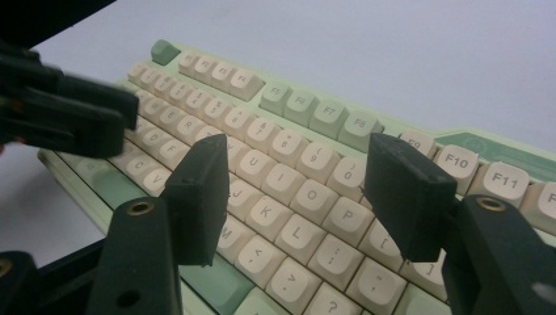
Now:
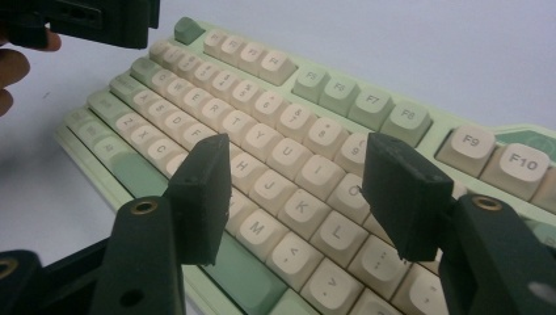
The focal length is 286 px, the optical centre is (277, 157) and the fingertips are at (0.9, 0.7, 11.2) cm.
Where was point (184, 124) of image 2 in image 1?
[160, 140]
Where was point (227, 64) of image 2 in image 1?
[201, 83]
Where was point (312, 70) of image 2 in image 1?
[276, 85]
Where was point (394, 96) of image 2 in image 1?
[347, 106]
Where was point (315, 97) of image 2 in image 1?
[279, 111]
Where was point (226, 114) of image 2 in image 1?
[198, 130]
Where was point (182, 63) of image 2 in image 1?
[159, 84]
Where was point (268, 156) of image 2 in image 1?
[236, 167]
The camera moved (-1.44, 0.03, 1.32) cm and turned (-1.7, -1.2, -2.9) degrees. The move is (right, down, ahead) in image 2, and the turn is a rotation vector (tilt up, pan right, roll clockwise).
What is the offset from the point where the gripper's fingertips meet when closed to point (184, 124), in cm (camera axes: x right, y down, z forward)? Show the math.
Match in image 1: (160, 140)
Lens distortion: small
Corrected for the turn = (160, 140) rotated by (1.7, 1.2, 2.9) degrees = (168, 126)
Parallax in x = 168 − 184 = -16 px
Pixels from centre = 168 − 277 = -109 px
Depth = (focal length × move right − pixels from centre × move ahead) / parallax = (286 × (-1.44) − (-109) × 1.32) / (-16) = (-411.84 − (-143.88)) / (-16) = -267.96 / (-16) = 16.7 cm
Right of the camera = (x − centre x) × depth / focal length = (184 − 277) × 16.7 / 286 = -5.4 cm
Down from the camera = (y − centre y) × depth / focal length = (124 − 157) × 16.7 / 286 = -1.9 cm
From the fingertips = (right, down, depth) − fingertips = (-5.4, -1.9, 16.7) − (0.9, 0.7, 11.2) = (-6.3, -2.6, 5.5) cm
If I closed now, would that point be between the fingertips? no
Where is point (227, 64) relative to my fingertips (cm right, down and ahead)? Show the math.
Match in image 1: (201, 83)
Lens distortion: small
Corrected for the turn = (201, 83) rotated by (1.7, 1.2, 2.9) degrees = (211, 71)
Parallax in x = 211 − 227 = -16 px
Pixels from centre = 211 − 277 = -66 px
Depth = (focal length × move right − pixels from centre × move ahead) / parallax = (286 × (-1.44) − (-66) × 1.32) / (-16) = (-411.84 − (-87.12)) / (-16) = -324.72 / (-16) = 20.3 cm
Right of the camera = (x − centre x) × depth / focal length = (227 − 277) × 20.3 / 286 = -3.5 cm
Down from the camera = (y − centre y) × depth / focal length = (64 − 157) × 20.3 / 286 = -6.6 cm
From the fingertips = (right, down, depth) − fingertips = (-3.5, -6.6, 20.3) − (0.9, 0.7, 11.2) = (-4.4, -7.3, 9.1) cm
If I closed now, would that point be between the fingertips? no
